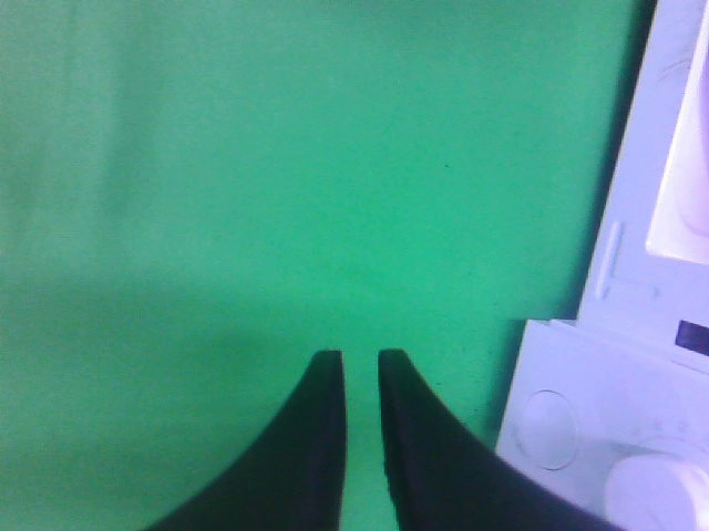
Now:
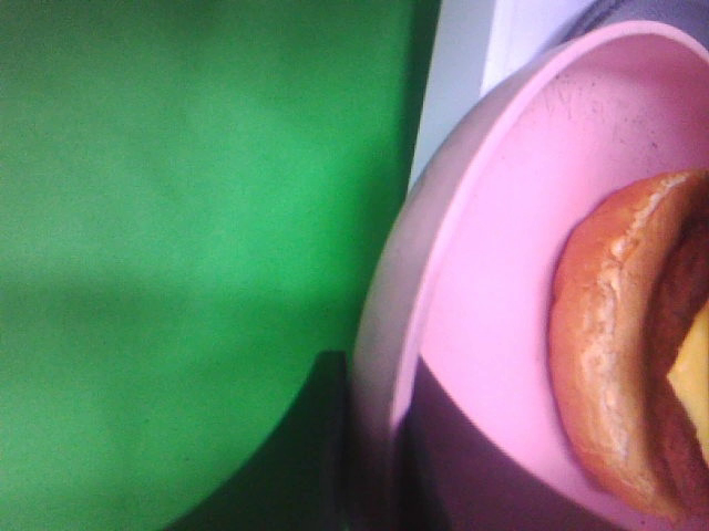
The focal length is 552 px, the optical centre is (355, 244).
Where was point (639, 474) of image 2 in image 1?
out of view
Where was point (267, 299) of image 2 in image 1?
[580, 26]
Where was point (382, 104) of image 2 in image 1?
out of view
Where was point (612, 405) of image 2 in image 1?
out of view
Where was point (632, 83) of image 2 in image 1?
out of view
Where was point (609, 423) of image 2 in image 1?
out of view
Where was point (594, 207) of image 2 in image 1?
out of view
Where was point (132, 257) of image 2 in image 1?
out of view
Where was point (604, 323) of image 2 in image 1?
out of view
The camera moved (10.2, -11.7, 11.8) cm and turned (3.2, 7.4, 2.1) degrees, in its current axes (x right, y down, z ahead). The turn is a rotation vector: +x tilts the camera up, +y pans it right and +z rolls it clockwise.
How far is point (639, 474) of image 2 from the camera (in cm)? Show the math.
Same point in image 1: out of view, so can't triangulate
Estimated depth: about 14.4 cm
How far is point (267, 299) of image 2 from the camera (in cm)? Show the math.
Same point in image 1: (580, 26)
Lens distortion: small
Without the rotation = (580, 26) rotated by (-3.2, -7.4, -2.1) degrees = (490, 63)
Parallax in y = 63 - 299 = -236 px
Pixels from centre = 63 - 244 = -181 px
Depth = (focal length * move down - pixels from centre * move ahead) / parallax = (552 * (-11.7) - (-181) * 11.8) / (-236) = (-6458.4 - (-2135.8)) / (-236) = -4322.6 / (-236) = 18.3 cm
